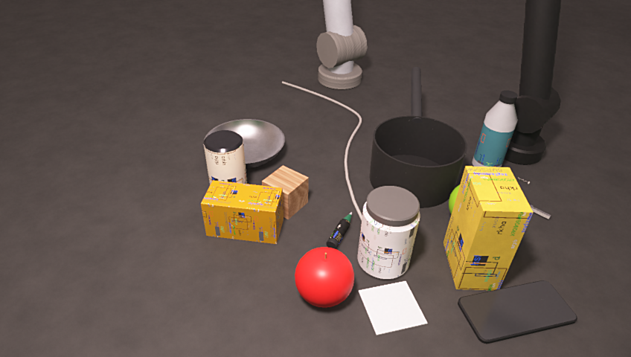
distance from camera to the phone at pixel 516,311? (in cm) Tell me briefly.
About 64.1 cm from the camera.
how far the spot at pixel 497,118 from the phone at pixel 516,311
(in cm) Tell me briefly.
Somewhere around 36.6 cm.
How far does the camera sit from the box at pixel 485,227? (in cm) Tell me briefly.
The camera is 59.7 cm from the box at pixel 485,227.
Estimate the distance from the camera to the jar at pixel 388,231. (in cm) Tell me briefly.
62.2 cm from the camera.
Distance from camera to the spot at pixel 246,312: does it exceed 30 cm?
yes
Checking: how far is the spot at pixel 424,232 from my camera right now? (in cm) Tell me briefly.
Approximately 77.2 cm.
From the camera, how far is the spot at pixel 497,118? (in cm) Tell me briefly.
Roughly 84.2 cm.
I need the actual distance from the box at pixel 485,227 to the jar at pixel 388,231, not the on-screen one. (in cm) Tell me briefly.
Around 12.8 cm, point to point.
